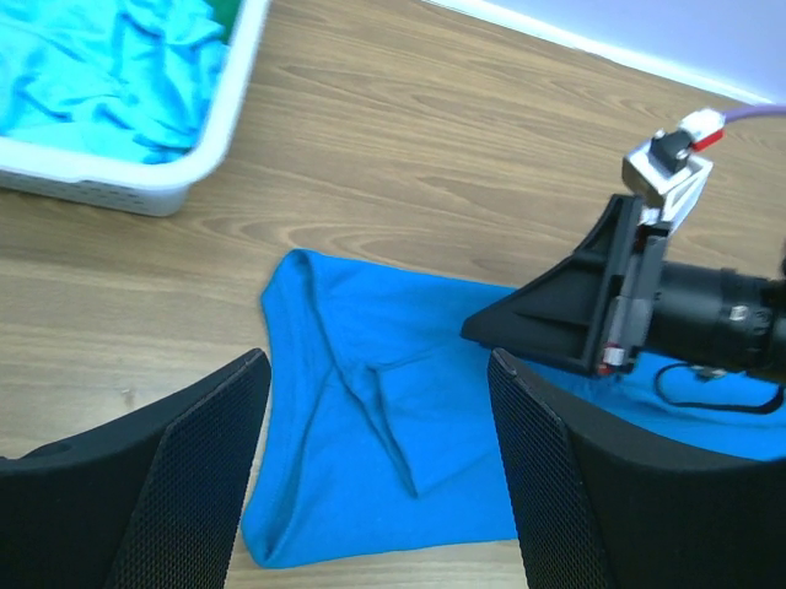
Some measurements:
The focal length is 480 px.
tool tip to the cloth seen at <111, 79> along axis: 24.0 centimetres.
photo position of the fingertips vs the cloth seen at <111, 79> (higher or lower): Lower.
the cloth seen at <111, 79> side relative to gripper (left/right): Left.
